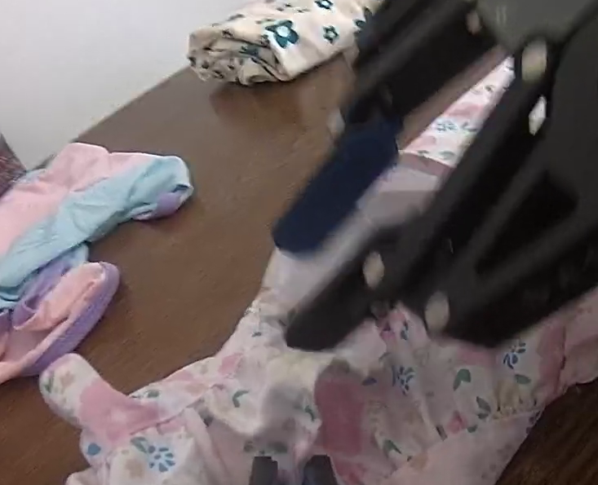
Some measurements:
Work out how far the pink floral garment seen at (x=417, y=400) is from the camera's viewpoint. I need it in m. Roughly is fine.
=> about 0.16 metres
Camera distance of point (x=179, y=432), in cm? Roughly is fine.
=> about 16 centimetres
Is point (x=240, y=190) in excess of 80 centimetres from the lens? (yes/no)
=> no
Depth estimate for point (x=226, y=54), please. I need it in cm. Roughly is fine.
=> about 51 centimetres
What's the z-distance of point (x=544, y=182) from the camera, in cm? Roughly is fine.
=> about 10 centimetres
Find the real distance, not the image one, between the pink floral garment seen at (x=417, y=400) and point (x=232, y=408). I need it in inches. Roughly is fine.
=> about 2 inches
